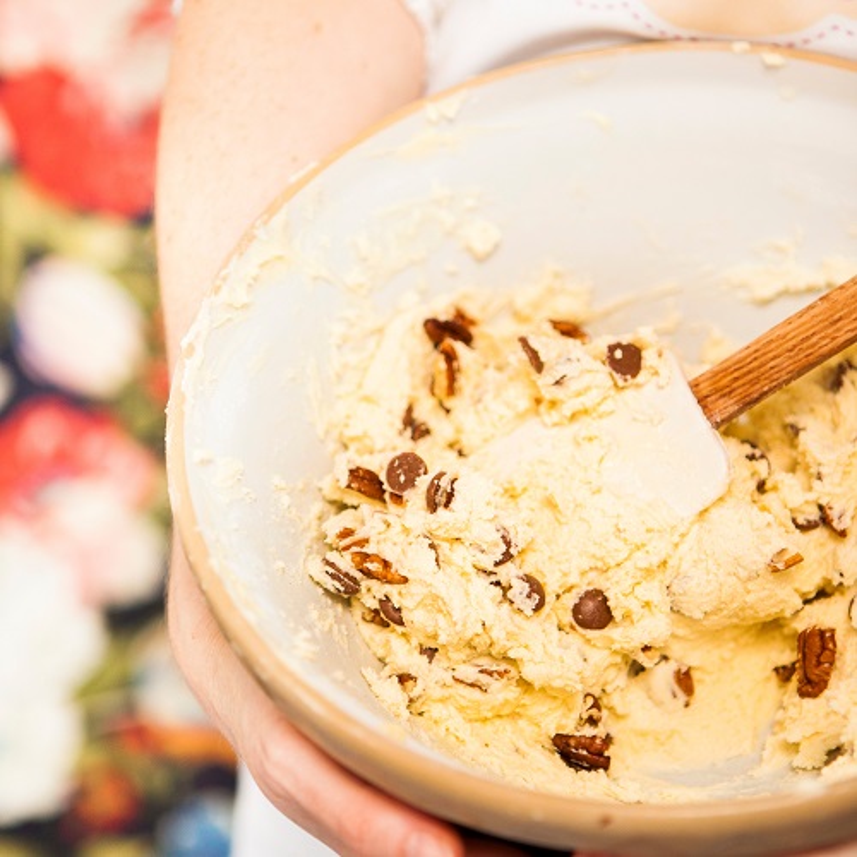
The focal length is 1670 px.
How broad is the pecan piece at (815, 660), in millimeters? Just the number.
11

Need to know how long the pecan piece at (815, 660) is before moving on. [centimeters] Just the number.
2.0

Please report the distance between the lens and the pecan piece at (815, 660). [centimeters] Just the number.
46.9

